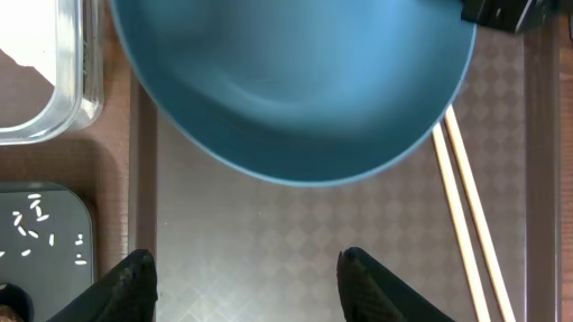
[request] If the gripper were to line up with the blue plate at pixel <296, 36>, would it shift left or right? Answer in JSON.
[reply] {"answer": "right"}
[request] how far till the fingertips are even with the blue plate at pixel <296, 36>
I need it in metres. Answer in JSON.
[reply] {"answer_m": 0.179}
